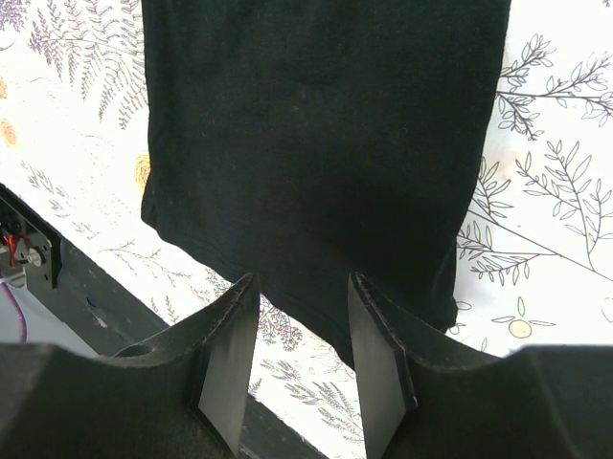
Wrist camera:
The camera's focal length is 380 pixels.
If the fabric at (534, 277) is moved to line up with the still gripper, must that move be to the right?
a: No
b: Yes
a
Given that the fabric at (534, 277) won't move, must the black cloth at (318, 126) go left or right to reach it?
a: right
b: left
a
Image-space vertical direction of the black cloth at (318, 126) relative to the fabric at (534, 277): up or down?
a: up
b: down
a
